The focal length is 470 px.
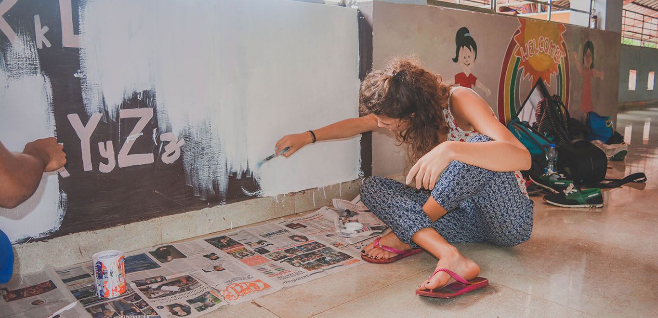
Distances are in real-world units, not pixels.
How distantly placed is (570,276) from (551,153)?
1.73 m

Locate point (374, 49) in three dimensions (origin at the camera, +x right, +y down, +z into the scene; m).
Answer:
(0.27, -0.65, 2.84)

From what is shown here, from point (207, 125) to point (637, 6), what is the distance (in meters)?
15.8

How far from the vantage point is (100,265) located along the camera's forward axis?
63.7 inches

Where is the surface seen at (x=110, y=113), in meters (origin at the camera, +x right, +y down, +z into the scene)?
(-0.90, -0.19, 1.96)

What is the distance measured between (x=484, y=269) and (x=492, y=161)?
55 centimetres

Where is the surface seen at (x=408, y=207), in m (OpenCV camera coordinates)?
(0.31, 0.19, 1.83)

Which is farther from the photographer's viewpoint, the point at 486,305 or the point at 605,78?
the point at 605,78

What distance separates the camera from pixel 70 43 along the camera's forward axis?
1830 millimetres

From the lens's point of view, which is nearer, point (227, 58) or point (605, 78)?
point (227, 58)

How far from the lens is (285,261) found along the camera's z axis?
1.98 meters

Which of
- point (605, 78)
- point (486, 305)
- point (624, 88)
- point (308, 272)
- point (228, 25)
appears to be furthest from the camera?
point (624, 88)

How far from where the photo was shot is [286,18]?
246 centimetres

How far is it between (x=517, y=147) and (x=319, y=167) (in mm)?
1358

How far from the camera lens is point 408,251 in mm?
2020

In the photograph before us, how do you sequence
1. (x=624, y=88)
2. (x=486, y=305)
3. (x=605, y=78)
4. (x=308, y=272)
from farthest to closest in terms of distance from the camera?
(x=624, y=88) → (x=605, y=78) → (x=308, y=272) → (x=486, y=305)

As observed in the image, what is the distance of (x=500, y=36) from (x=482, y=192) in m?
2.53

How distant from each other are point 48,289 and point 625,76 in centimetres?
1332

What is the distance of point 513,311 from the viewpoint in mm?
1551

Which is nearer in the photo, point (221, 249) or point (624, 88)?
point (221, 249)

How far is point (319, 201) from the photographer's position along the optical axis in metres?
2.77

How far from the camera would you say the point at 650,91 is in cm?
1341

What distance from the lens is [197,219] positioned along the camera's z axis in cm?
227
